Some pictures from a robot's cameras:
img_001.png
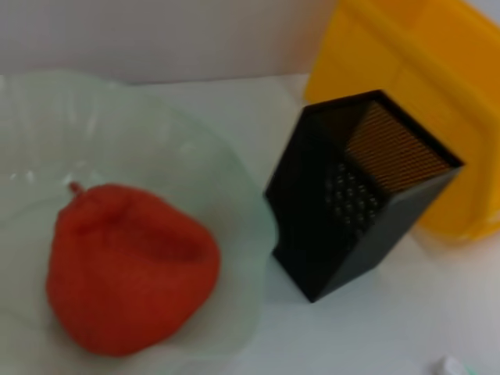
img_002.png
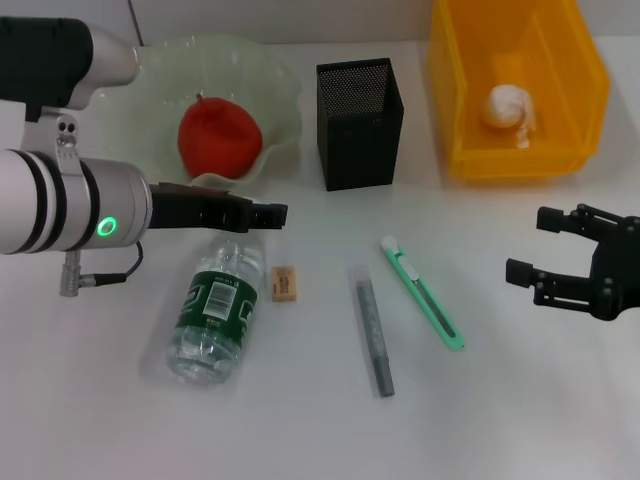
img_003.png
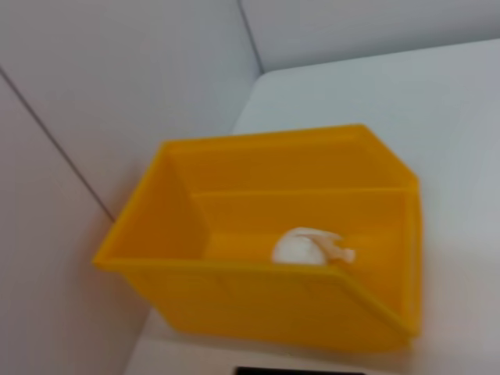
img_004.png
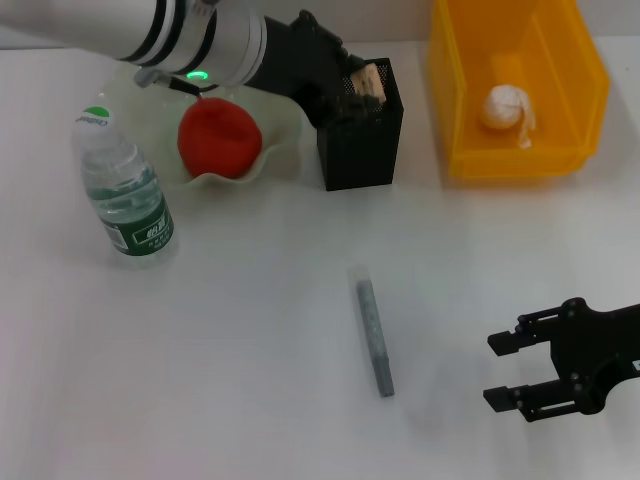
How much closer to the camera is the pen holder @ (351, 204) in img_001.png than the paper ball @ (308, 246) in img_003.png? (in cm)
13.1 cm.
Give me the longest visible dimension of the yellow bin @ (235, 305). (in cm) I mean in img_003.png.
About 23.2 cm.
